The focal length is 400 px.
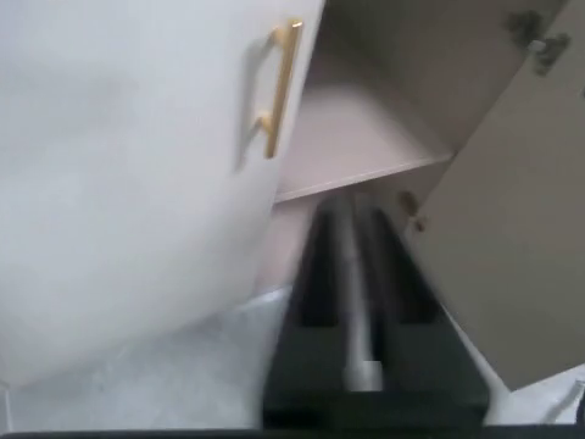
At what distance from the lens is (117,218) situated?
1.426 ft

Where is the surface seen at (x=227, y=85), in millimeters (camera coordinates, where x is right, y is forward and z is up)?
(-56, 353, 117)

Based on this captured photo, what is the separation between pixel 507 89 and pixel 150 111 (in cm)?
52.3

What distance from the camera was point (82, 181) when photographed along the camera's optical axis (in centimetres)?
37.1

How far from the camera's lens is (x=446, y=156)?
72.0 cm

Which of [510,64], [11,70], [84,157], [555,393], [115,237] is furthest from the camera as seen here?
[555,393]

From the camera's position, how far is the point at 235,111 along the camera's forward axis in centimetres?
38.4

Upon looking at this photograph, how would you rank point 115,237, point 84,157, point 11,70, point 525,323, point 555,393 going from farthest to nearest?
point 555,393 → point 525,323 → point 115,237 → point 84,157 → point 11,70

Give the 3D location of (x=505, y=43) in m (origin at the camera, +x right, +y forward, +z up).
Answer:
(0.319, 0.573, 0.265)

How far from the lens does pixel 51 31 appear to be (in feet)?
0.843

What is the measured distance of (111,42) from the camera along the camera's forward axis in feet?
0.912

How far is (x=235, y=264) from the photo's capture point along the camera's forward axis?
25.90 inches

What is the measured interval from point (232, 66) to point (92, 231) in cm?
23.4

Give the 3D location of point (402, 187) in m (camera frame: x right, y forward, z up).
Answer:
(0.246, 0.870, 0.072)

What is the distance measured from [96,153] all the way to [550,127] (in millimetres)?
581

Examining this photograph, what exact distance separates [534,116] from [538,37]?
10.9 centimetres

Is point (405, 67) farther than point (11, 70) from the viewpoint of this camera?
Yes

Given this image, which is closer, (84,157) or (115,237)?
(84,157)

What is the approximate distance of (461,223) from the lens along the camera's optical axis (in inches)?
29.61

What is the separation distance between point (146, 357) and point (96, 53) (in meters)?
0.667

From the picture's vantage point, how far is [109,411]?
735 mm

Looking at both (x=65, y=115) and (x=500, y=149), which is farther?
(x=500, y=149)

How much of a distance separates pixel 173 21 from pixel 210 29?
2.8 cm
